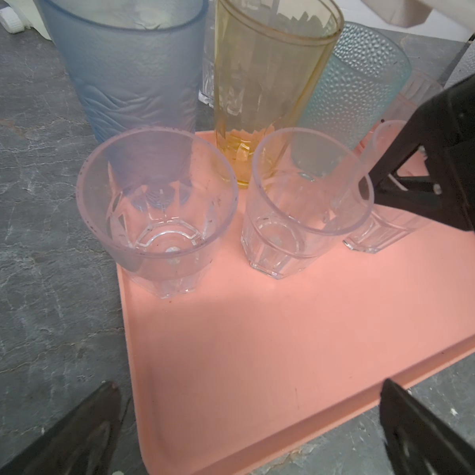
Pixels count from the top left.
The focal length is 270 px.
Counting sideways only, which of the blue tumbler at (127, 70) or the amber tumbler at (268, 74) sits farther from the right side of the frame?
the blue tumbler
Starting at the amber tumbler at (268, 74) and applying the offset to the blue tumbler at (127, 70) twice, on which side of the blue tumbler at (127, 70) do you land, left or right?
left
